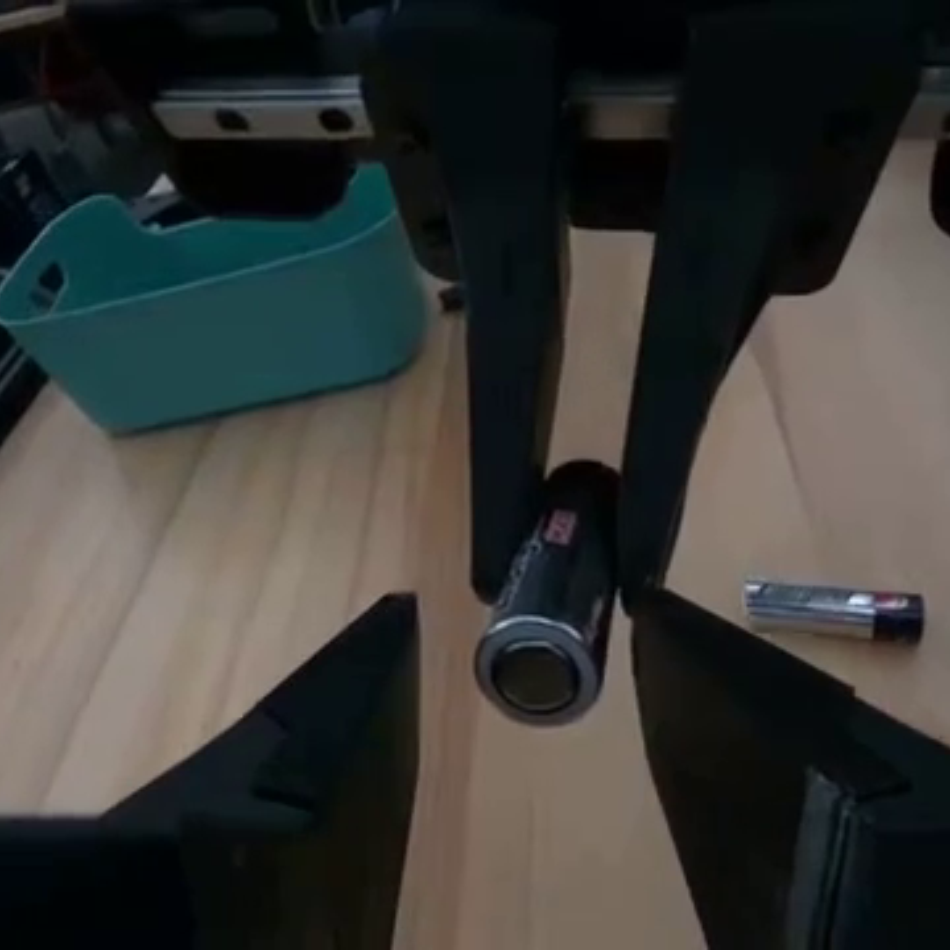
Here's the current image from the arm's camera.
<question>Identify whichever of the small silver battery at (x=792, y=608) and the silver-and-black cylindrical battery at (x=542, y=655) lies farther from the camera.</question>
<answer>the small silver battery</answer>
